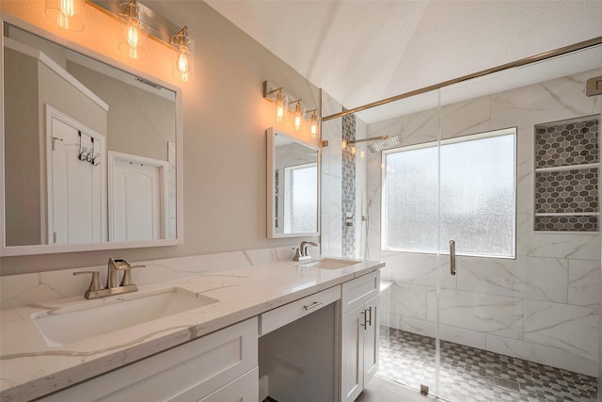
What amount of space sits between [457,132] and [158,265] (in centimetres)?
263

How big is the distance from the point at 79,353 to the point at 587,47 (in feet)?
8.22

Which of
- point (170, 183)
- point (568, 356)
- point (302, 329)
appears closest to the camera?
point (170, 183)

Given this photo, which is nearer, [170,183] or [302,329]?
[170,183]

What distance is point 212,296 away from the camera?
983 millimetres

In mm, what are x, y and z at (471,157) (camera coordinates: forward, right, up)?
(2291, 1545, 392)

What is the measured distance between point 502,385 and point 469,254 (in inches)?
38.4

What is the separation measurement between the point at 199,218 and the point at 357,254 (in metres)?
1.70

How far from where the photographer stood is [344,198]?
2.51 metres

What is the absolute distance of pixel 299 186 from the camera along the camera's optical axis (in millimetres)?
2020

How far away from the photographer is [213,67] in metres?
1.45

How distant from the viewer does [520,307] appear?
6.87ft

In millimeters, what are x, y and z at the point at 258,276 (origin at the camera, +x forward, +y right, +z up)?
(1357, -229, -403)

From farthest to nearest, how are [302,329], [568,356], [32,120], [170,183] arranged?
[568,356] > [302,329] > [170,183] > [32,120]

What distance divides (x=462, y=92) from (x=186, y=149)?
2.34 metres

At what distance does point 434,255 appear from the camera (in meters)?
2.32

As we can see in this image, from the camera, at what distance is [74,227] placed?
3.11ft

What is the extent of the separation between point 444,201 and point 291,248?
1.46m

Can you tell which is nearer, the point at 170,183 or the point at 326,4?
the point at 170,183

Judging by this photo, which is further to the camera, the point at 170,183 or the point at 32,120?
the point at 170,183

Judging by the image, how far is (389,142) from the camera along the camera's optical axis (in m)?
2.42

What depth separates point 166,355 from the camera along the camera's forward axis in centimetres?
68

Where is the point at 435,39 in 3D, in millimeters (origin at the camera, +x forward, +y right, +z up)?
(1843, 982, 1178)
